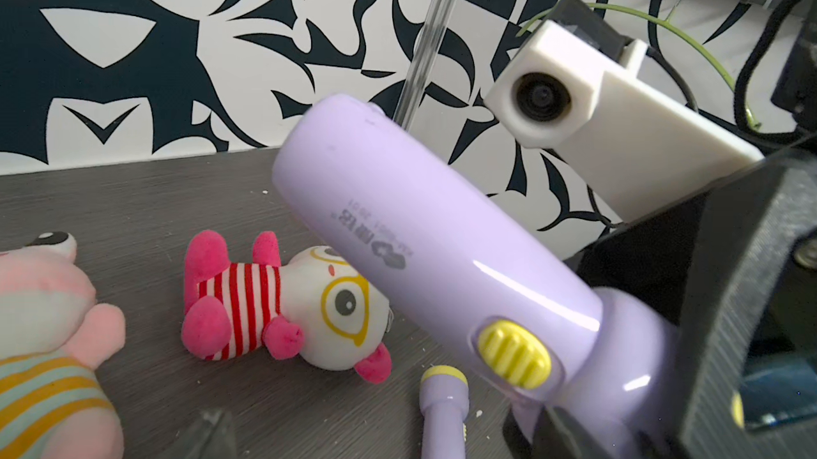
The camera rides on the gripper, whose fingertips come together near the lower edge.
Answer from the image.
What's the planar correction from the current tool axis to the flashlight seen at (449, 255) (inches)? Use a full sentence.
To point right at the flashlight seen at (449, 255), I need to shift 0.7 inches to the right and 1.2 inches up.
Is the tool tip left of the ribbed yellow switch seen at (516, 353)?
yes
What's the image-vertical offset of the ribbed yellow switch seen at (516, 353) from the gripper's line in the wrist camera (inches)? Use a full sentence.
Seen from the wrist camera, the ribbed yellow switch seen at (516, 353) sits off the gripper axis vertically, at 0.5 inches up.
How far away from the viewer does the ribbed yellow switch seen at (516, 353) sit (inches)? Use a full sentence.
Relative to the camera, the ribbed yellow switch seen at (516, 353) sits at a depth of 3.8 inches.
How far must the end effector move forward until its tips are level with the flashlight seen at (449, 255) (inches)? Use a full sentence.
Looking down the gripper's axis, the fingertips are behind the flashlight seen at (449, 255) by 0.8 inches.
